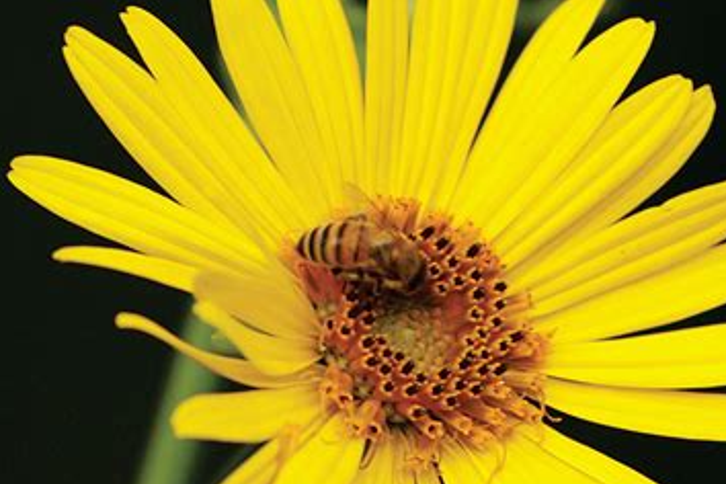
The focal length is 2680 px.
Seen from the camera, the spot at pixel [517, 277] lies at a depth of 0.26 metres.
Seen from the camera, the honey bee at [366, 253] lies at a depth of 0.24 metres.
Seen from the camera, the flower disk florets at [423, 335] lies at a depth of 0.26 metres.
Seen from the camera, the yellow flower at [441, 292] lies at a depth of 0.26 metres.
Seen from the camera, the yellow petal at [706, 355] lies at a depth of 0.25 metres.
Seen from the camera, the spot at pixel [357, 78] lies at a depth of 0.24 metres.
